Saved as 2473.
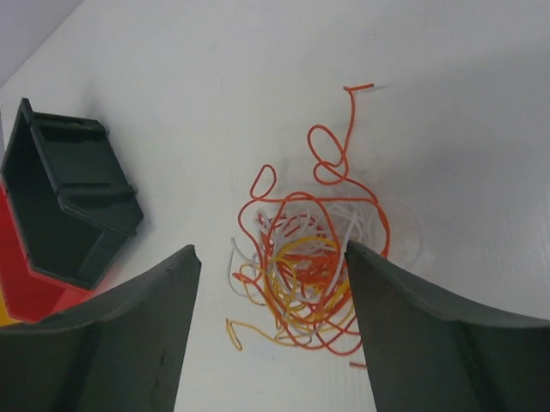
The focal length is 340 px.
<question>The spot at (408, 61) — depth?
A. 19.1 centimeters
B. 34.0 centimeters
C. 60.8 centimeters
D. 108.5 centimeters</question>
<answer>A</answer>
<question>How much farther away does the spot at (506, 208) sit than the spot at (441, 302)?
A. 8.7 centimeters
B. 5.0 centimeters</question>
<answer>A</answer>
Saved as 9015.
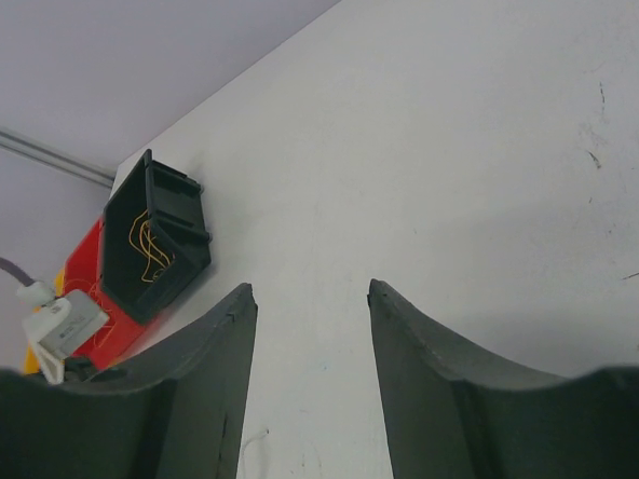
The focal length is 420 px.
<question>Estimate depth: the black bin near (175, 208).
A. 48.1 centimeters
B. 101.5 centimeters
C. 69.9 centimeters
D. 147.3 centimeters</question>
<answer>A</answer>
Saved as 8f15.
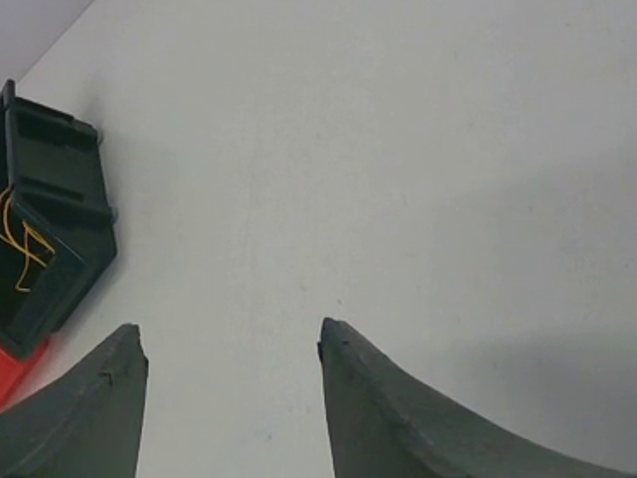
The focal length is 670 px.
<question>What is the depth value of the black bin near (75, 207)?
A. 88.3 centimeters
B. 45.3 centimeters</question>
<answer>B</answer>
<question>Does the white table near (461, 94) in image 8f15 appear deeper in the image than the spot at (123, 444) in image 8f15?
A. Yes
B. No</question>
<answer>A</answer>
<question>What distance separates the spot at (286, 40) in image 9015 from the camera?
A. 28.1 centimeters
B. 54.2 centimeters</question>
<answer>B</answer>
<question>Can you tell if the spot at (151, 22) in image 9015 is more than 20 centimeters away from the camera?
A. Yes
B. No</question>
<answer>A</answer>
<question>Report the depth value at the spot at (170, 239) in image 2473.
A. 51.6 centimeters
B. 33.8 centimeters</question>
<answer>B</answer>
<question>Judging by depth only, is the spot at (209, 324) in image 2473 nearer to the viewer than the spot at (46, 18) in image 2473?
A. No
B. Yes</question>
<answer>B</answer>
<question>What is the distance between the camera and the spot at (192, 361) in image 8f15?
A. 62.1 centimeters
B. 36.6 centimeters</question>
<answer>B</answer>
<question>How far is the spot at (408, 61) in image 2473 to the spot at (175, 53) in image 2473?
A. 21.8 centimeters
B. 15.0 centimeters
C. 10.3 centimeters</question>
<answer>A</answer>
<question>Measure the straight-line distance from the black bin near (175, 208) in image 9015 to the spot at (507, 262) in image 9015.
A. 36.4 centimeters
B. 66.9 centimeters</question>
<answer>A</answer>
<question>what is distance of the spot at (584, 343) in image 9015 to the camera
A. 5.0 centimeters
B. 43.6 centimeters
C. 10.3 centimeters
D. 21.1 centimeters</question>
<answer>D</answer>
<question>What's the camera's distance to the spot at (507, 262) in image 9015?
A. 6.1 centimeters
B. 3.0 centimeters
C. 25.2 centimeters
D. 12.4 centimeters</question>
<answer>C</answer>
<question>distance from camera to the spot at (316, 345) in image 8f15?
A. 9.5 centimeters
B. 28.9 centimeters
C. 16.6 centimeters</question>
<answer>B</answer>
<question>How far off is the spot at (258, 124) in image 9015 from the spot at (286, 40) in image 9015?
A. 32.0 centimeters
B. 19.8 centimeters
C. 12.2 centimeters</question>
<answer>C</answer>
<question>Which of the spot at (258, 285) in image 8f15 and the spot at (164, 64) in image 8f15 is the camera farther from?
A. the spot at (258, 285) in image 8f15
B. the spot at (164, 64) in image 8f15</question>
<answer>B</answer>
